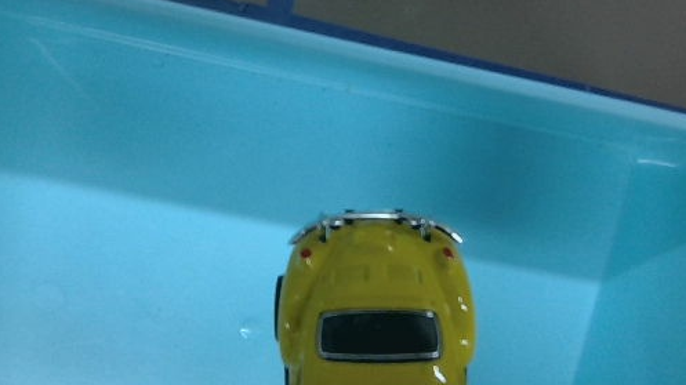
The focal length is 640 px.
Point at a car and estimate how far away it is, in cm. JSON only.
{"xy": [376, 319], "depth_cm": 13.9}
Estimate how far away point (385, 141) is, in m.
0.268
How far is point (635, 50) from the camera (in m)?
0.273
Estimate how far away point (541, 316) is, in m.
0.289
